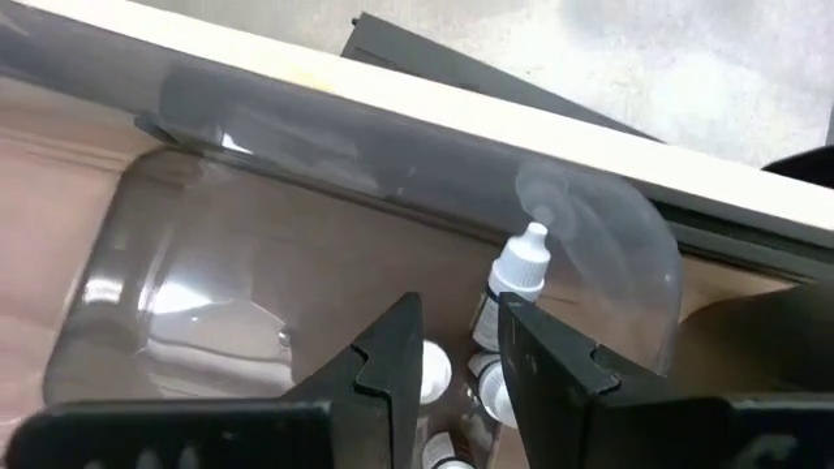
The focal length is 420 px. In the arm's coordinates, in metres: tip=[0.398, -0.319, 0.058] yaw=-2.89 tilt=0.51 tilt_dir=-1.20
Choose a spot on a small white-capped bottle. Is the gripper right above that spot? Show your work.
Small white-capped bottle: pixel (519, 266)
Going straight down, the gripper lands at: (460, 305)
Offset right in the image: about 0.018 m
Offset up in the image: about 0.013 m
Image right, in the arm's axes = (cos(yaw), sin(yaw)) = (cos(-2.89), sin(-2.89)) = (-0.969, -0.249)
Image up, in the arm's axes = (-sin(yaw), cos(yaw)) = (0.249, -0.969)
Move = offset right * image right + offset up * image up = 0.018 * (-0.969, -0.249) + 0.013 * (0.249, -0.969) = (-0.014, -0.017) m
Target = tip + move = (0.398, -0.319) + (-0.014, -0.017) = (0.384, -0.336) m
Distance to move = sqrt((-0.014)^2 + (-0.017)^2) = 0.022 m
Lined up (within 0.02 m)? 0.022 >= 0.02, so no
